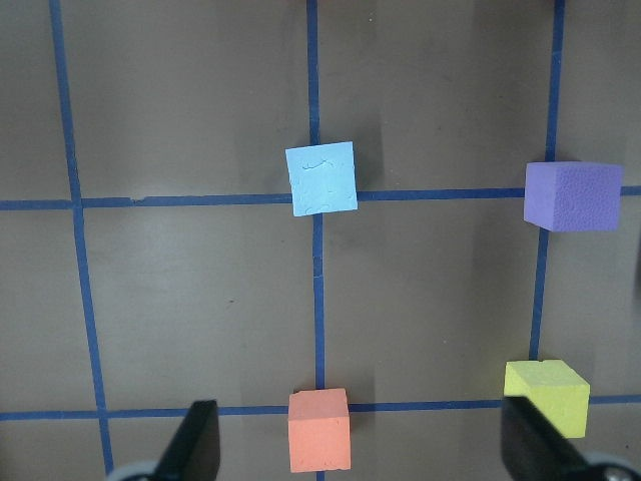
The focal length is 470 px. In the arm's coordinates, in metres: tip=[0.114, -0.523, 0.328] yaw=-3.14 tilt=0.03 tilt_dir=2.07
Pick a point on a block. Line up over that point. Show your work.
Block: at (571, 195)
Going straight down, the gripper lands at: (329, 252)
Offset right in the picture ~ 0.213 m
Offset up in the picture ~ 0.058 m
Picture right, in the arm's axes = (cos(yaw), sin(yaw)) = (cos(-3.14), sin(-3.14)) = (-1.000, -0.002)
Picture up, in the arm's axes = (-sin(yaw), cos(yaw)) = (0.002, -1.000)
Move = offset right * picture right + offset up * picture up = 0.213 * (-1.000, -0.002) + 0.058 * (0.002, -1.000) = (-0.213, -0.058) m
Goal = tip + move = (0.114, -0.523) + (-0.213, -0.058) = (-0.099, -0.581) m
Length of the move = sqrt((-0.213)**2 + (-0.058)**2) = 0.221 m
Lined up before moving (within 0.02 m)? 0.221 >= 0.02, so no
